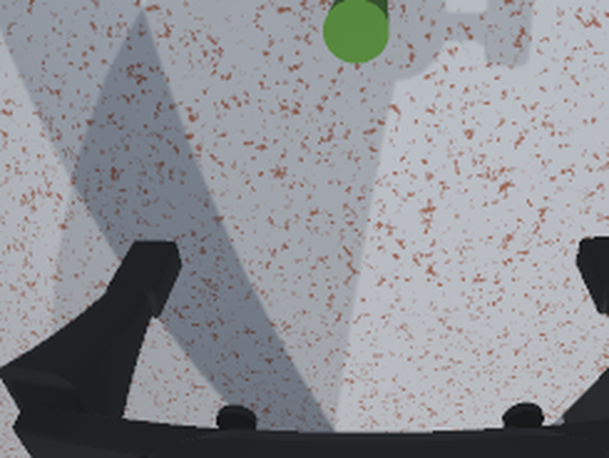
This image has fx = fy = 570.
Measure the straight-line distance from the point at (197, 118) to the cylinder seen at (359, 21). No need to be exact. 12 centimetres.
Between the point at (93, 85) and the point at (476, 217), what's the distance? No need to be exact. 20 centimetres.
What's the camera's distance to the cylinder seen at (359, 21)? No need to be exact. 17 centimetres.
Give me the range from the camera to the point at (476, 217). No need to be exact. 28 centimetres.
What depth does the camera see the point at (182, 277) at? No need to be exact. 32 centimetres.
